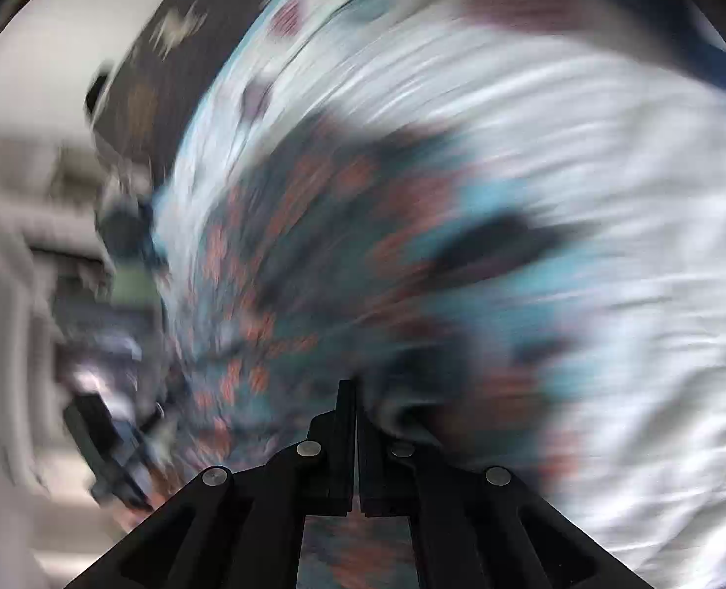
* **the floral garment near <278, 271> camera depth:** 17 cm
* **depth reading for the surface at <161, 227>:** 80 cm
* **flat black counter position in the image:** not visible
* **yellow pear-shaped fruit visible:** N
